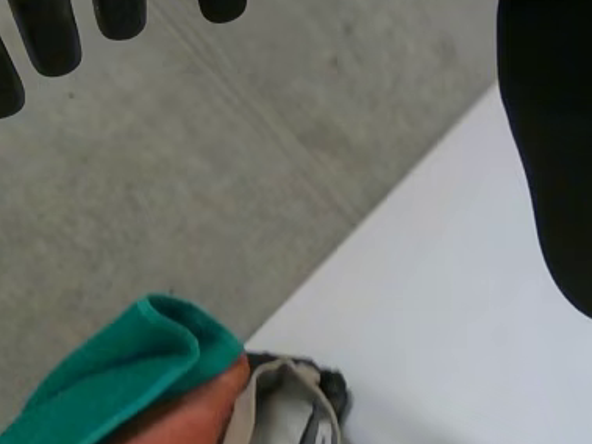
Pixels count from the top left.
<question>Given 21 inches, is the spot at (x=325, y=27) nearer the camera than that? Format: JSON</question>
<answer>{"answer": false}</answer>
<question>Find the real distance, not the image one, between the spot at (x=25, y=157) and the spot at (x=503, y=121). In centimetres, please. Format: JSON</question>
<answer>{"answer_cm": 48.2}</answer>
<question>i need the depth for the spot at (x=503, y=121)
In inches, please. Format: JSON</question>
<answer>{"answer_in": 25.2}</answer>
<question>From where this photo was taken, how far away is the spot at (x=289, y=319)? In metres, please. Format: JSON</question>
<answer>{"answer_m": 0.638}</answer>
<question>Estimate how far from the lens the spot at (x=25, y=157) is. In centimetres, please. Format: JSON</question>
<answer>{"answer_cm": 60.0}</answer>
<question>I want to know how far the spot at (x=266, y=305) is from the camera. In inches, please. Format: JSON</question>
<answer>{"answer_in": 27.1}</answer>
